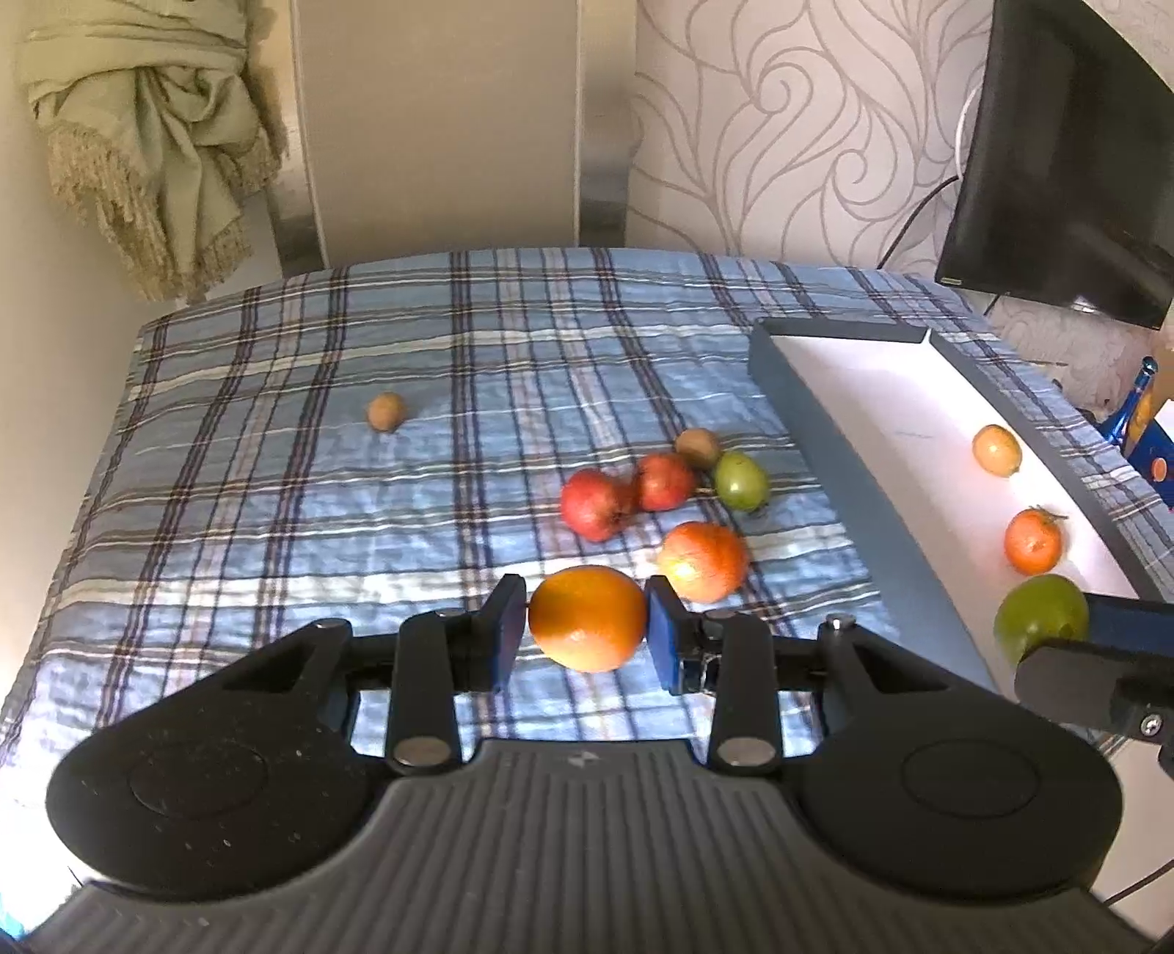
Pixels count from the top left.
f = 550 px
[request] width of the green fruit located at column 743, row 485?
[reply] about 0.031 metres
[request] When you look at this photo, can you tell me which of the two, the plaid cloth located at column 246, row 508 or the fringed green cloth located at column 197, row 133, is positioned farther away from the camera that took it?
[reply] the fringed green cloth
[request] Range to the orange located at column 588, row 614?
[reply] about 0.129 metres
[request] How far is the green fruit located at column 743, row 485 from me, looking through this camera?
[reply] about 0.273 metres
